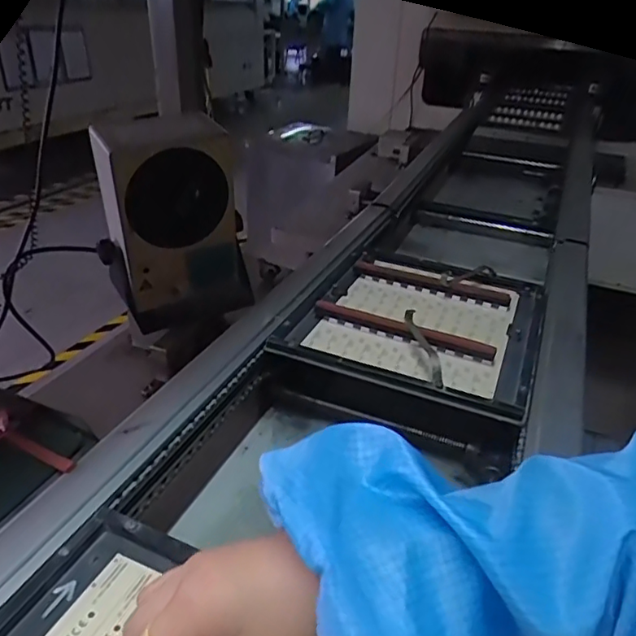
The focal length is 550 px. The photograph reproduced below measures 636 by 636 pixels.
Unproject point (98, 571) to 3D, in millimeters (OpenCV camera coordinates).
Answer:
(-147, 170, 370)

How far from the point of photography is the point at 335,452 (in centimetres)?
31.8

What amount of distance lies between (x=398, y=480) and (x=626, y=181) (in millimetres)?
1362

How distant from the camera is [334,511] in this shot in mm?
275

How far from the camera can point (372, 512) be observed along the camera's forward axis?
0.959 feet

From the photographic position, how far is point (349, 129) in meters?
2.162

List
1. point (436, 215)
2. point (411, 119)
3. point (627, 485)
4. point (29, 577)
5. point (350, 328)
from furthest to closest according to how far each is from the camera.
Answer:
point (411, 119)
point (436, 215)
point (350, 328)
point (29, 577)
point (627, 485)

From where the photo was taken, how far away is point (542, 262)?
3.518 feet

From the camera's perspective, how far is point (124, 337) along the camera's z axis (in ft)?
2.500

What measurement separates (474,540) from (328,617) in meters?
0.083

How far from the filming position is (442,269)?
752 millimetres

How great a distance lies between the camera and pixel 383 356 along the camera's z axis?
1.952 feet

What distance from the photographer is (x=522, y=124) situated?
52.86 inches

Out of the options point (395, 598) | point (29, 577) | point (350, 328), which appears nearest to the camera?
point (395, 598)

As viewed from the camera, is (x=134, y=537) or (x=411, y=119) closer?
(x=134, y=537)

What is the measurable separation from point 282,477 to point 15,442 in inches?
11.30

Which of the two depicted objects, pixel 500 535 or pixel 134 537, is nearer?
pixel 500 535

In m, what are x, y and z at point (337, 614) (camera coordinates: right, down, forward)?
(0.009, 0.128, 0.239)

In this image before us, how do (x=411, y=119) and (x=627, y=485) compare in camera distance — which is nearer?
(x=627, y=485)

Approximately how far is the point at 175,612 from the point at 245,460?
0.351 m

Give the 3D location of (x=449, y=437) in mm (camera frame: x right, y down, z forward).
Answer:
(140, 127, 590)

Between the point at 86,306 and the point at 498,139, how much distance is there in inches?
53.34

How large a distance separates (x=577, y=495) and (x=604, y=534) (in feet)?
0.087
